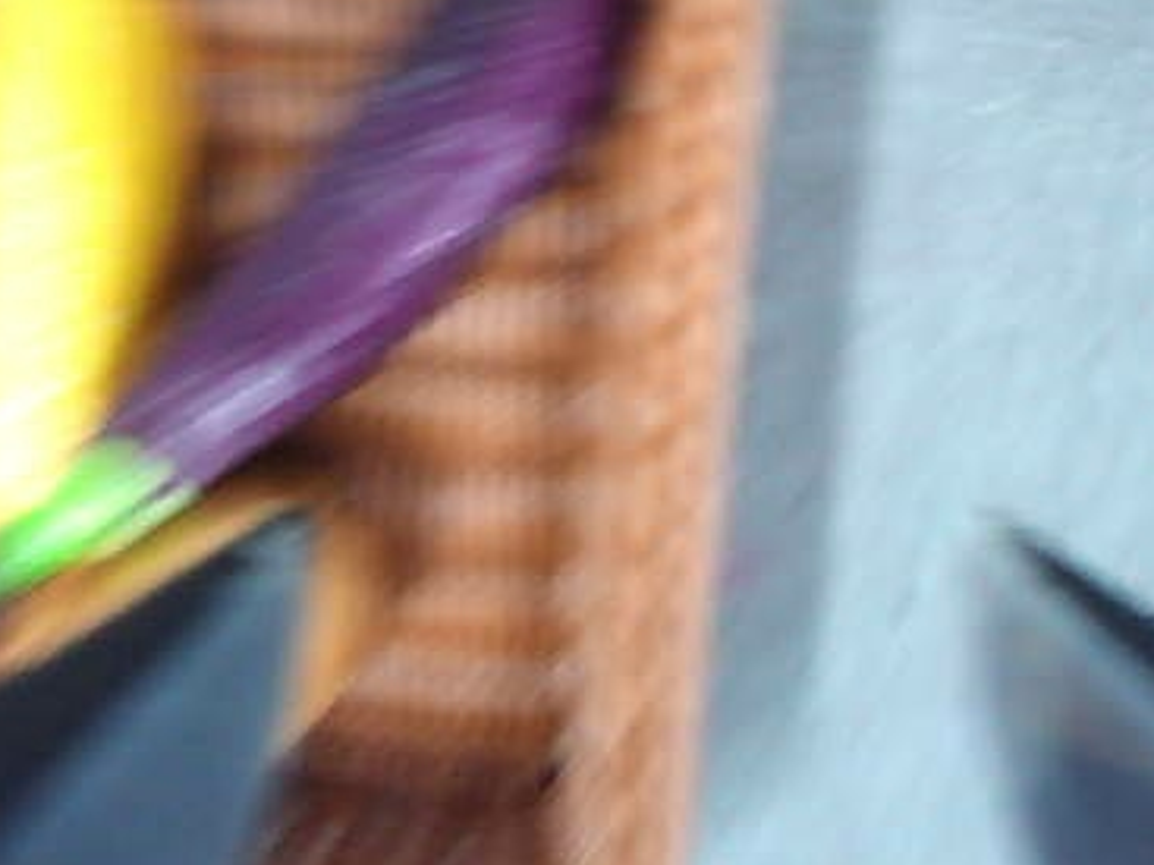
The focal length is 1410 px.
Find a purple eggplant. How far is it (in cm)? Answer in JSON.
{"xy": [504, 77], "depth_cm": 25.5}
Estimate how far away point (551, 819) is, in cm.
31.4
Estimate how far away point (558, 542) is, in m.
0.313
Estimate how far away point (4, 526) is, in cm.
26.5
